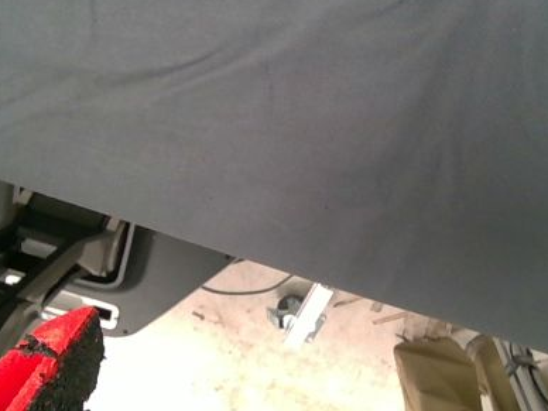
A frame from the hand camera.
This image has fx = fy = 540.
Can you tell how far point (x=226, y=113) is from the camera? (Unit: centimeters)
24.9
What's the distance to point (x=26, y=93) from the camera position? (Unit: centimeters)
25.2
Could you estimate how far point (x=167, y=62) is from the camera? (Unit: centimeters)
24.0
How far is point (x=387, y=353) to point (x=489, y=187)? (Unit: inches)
50.6
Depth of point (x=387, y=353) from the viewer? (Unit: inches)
57.4
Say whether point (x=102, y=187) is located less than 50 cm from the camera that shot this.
Yes
